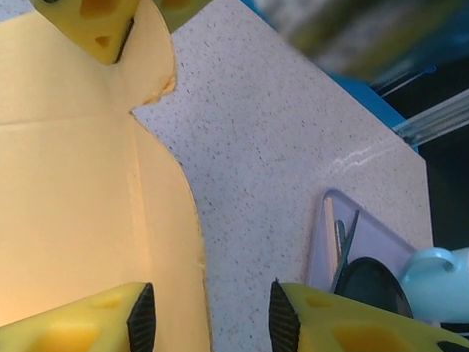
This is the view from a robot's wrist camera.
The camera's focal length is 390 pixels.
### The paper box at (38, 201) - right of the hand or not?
no

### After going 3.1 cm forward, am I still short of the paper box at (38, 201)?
yes

